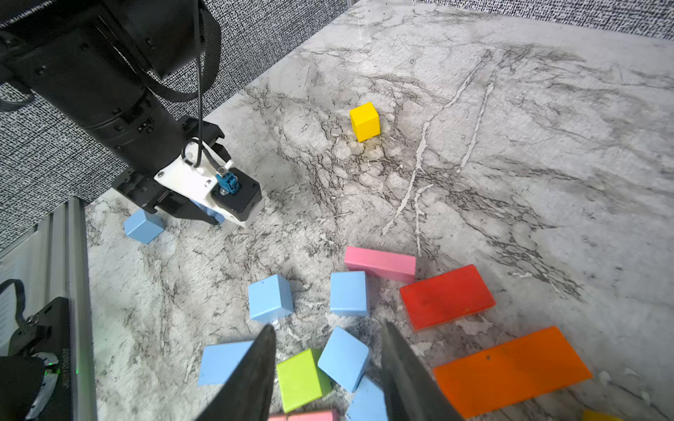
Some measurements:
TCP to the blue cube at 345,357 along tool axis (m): 0.047
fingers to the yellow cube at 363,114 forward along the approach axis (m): 0.261
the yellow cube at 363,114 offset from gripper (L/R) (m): right by 0.043
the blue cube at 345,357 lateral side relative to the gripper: right
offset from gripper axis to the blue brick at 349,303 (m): right by 0.016; down by 0.067
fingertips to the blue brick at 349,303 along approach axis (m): 0.077
